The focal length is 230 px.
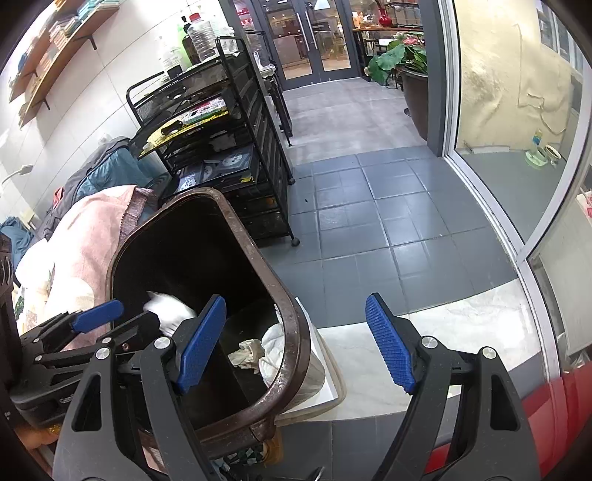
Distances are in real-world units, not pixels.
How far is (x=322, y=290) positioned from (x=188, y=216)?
0.66 metres

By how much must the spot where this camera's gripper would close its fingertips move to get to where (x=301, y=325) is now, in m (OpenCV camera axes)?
(0.002, 0.022, 0.018)

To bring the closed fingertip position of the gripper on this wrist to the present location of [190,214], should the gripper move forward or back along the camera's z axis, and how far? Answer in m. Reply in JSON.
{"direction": "forward", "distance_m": 0.180}

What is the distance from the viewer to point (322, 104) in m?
2.52

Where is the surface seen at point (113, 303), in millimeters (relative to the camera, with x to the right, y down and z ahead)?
(-177, 62, 160)

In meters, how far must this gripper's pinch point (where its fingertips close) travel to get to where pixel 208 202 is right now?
0.22

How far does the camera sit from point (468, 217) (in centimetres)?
85.4

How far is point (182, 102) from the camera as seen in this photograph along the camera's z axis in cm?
56.3

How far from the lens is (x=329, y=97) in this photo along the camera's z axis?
105.44 inches

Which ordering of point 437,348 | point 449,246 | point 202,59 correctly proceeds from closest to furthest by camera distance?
point 437,348 → point 202,59 → point 449,246

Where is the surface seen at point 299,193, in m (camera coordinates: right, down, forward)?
(0.016, -0.261, 1.270)

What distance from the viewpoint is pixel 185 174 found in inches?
28.87

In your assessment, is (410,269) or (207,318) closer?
(207,318)

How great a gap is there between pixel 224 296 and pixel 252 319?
8.3 cm

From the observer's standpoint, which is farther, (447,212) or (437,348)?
(447,212)

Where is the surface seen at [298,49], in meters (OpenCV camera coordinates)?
(0.024, -3.265, 2.904)

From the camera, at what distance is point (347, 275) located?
2.878 feet

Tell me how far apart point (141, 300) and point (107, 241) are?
11.4cm

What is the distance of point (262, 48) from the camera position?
274.1 cm

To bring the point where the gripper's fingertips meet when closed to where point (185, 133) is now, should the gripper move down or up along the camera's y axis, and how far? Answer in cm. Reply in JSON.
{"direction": "up", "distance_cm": 31.0}

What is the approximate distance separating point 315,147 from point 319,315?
1.46 m

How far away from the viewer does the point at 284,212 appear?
0.93 m

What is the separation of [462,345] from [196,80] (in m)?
1.17

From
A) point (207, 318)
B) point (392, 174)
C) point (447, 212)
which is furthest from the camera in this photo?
point (392, 174)

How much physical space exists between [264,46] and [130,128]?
10.407ft

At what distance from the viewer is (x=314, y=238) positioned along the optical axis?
1.03 metres

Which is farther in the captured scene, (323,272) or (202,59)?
(323,272)
